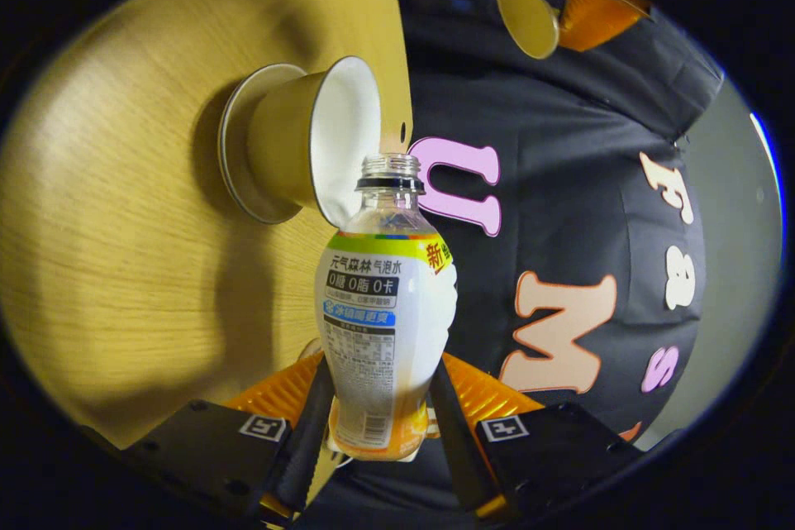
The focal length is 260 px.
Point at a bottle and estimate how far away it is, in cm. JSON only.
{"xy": [387, 268], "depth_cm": 9.1}
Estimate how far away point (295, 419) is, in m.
0.072
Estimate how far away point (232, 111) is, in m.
0.099
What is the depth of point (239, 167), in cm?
11.7
